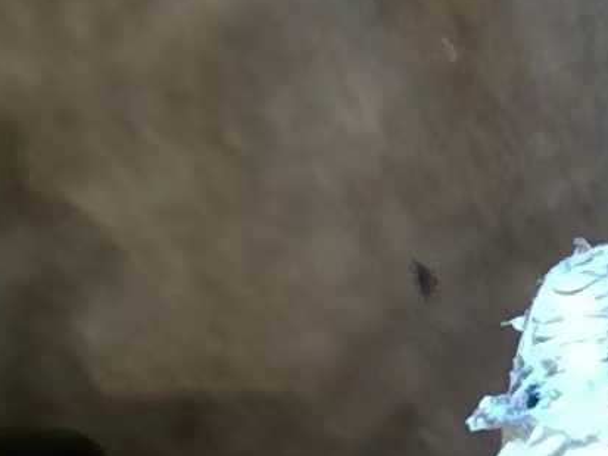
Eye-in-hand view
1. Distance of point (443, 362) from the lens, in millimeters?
595 millimeters.
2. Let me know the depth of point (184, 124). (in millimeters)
653 millimeters.
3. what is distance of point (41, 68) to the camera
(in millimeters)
682 millimeters.
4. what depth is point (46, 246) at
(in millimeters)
677 millimeters.
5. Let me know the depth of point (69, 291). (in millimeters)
671 millimeters.
